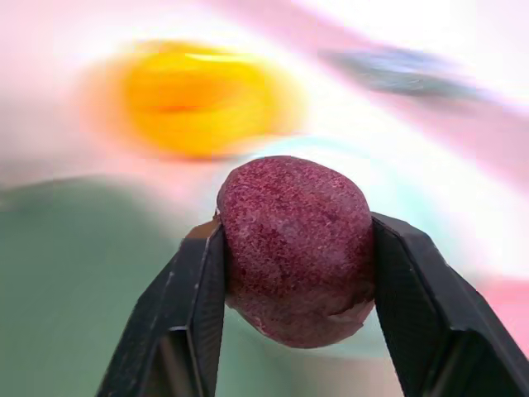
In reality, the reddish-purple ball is 3.7 centimetres wide.
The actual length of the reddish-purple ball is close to 5.4 centimetres.
